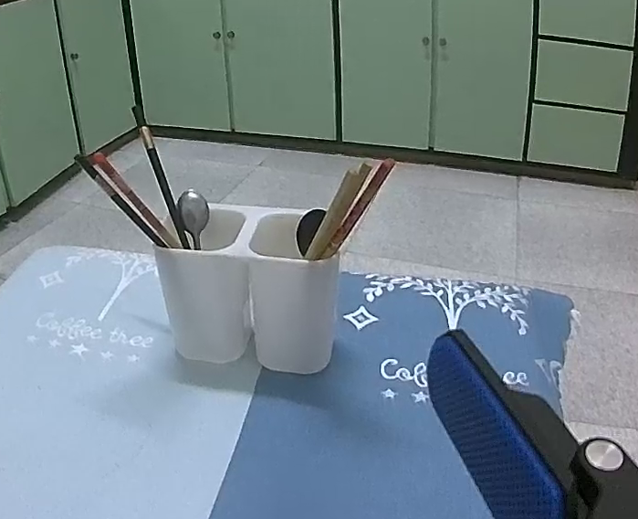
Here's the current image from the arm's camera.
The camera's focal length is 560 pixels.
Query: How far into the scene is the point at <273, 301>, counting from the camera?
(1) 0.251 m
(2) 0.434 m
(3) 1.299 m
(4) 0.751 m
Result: 2
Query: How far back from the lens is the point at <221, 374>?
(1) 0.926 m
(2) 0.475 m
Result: 2
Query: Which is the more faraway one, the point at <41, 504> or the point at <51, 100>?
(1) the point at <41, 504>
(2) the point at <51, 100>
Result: 2
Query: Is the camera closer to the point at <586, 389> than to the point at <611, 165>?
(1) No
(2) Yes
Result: 2
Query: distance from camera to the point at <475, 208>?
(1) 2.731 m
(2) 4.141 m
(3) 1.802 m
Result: 3
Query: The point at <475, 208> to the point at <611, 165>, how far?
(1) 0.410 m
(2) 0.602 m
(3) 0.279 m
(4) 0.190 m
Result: 2
